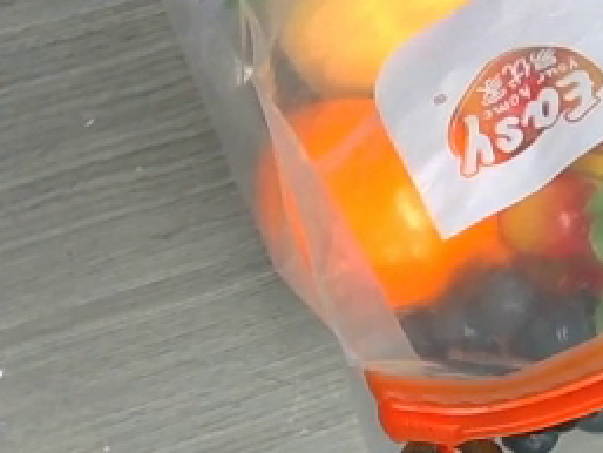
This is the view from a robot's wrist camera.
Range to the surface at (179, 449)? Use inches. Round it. About 14 inches
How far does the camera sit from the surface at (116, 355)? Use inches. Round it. About 14 inches
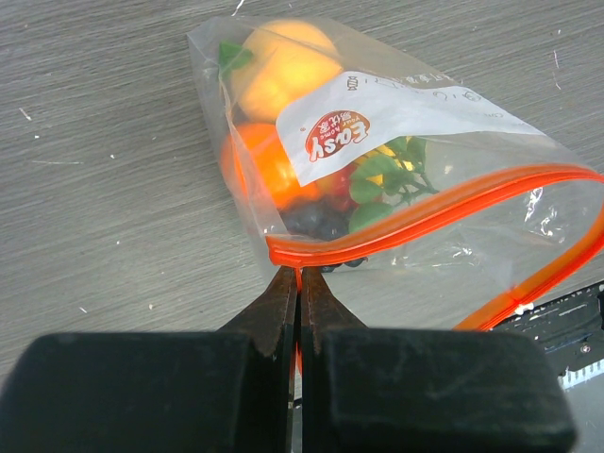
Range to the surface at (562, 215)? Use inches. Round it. About 16 inches
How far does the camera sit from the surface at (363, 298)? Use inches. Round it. About 15 inches
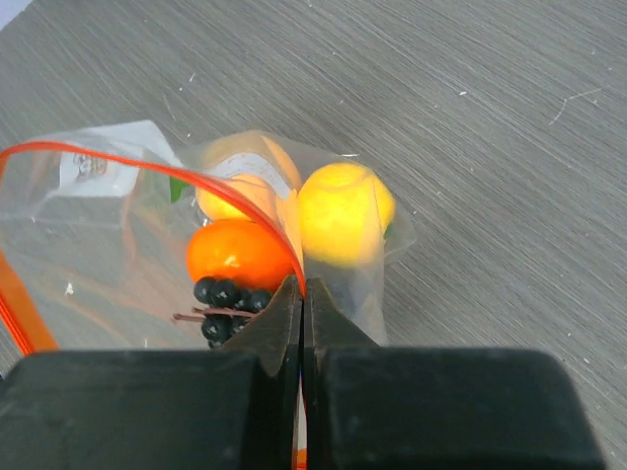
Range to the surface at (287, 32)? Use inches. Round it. About 16 inches
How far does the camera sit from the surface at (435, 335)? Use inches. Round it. About 13 inches
